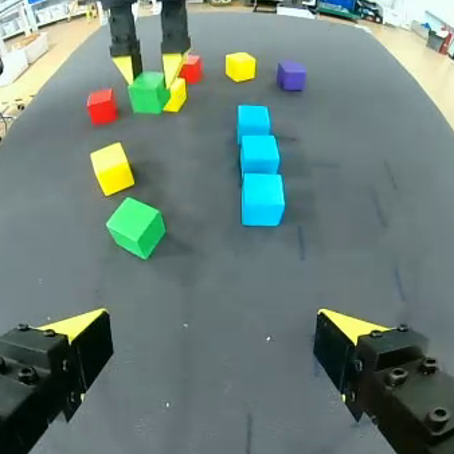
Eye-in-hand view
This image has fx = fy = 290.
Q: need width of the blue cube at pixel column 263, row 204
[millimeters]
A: Approximately 31 mm
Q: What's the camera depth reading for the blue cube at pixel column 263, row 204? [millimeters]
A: Approximately 207 mm
